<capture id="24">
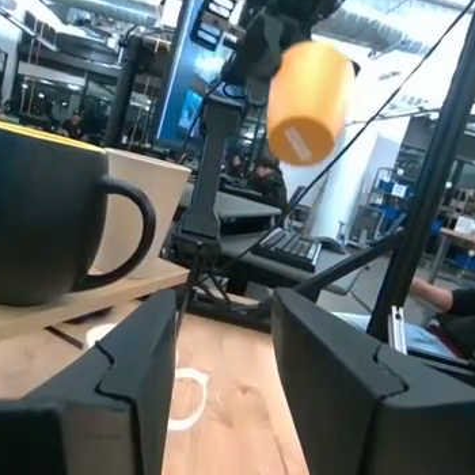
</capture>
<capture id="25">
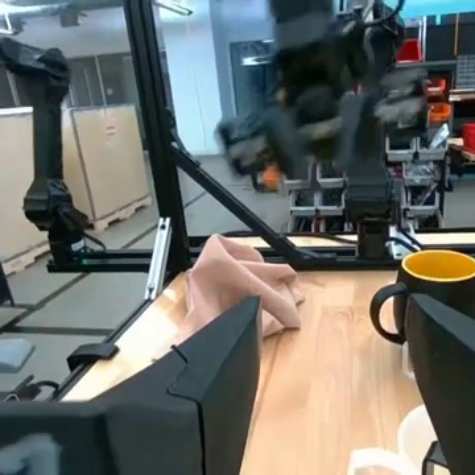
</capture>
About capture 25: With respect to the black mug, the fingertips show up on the left side of the frame.
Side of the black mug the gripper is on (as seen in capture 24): right
